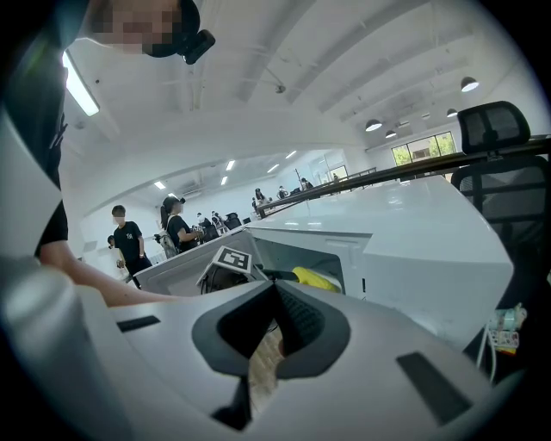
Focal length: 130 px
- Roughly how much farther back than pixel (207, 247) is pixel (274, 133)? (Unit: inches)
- Roughly 107.0 inches farther from the camera.
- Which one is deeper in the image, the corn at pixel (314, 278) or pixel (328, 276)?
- I think pixel (328, 276).
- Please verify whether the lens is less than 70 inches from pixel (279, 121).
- no
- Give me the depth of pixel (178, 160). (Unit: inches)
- About 85.5 inches from the camera.
